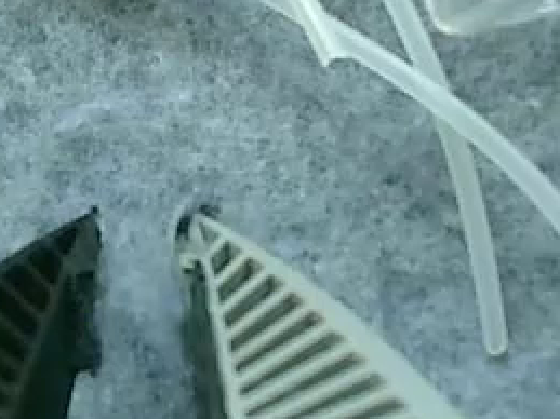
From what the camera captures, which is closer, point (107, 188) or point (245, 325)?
point (245, 325)

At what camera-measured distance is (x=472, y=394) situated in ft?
0.45

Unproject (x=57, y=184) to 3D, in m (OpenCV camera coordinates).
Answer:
(-0.032, -0.003, 0.137)

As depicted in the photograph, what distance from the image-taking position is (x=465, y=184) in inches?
5.34

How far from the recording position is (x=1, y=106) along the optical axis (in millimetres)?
137

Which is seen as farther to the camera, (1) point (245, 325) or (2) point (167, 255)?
(2) point (167, 255)

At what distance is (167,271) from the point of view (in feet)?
0.45

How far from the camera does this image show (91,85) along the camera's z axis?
0.14 metres

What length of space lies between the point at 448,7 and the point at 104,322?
0.211 ft

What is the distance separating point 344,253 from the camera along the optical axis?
5.39 inches

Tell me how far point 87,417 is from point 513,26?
7.9cm

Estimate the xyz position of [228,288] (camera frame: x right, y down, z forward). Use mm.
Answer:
(-6, 9, 116)

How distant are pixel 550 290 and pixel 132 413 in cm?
5.8

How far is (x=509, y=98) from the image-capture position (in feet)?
0.44

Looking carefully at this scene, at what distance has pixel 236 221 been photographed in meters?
0.14

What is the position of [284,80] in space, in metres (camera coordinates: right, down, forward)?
(0.001, -0.018, 0.136)

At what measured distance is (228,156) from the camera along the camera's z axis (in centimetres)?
13.7

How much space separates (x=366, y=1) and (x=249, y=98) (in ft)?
0.07

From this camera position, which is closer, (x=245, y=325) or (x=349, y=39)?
(x=245, y=325)

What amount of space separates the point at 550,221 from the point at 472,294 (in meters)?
0.01

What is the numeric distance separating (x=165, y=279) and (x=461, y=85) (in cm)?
4.8
